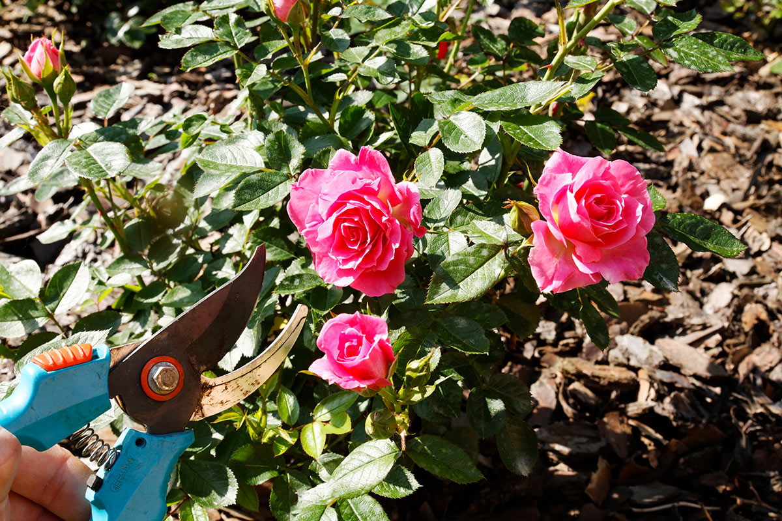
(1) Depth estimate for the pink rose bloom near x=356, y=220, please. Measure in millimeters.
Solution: Its depth is about 319 millimeters.
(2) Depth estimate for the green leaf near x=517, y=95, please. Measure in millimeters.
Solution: Its depth is about 358 millimeters.
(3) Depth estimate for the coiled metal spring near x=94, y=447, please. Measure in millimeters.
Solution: Its depth is about 347 millimeters.
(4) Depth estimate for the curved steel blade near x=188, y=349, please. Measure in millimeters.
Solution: Its depth is about 356 millimeters.
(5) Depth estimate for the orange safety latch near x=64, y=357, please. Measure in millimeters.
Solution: Its depth is about 326 millimeters.
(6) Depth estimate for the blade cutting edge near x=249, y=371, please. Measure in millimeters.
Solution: Its depth is about 361 millimeters.
